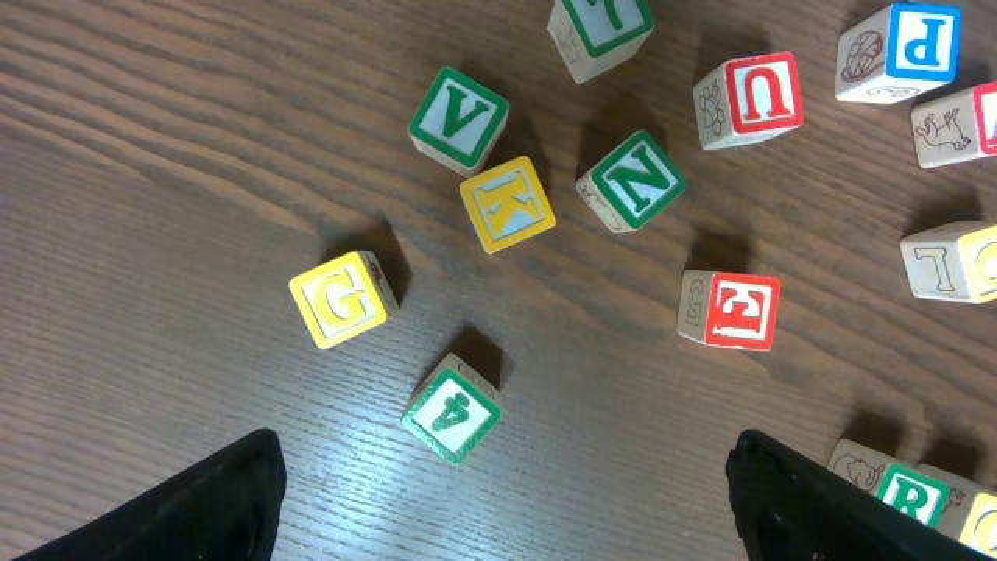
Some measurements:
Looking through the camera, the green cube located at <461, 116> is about 20cm away.
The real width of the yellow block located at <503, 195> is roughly 3cm.
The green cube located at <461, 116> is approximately 3cm in width.
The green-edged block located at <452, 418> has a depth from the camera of 20cm.
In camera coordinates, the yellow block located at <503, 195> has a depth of 20cm.
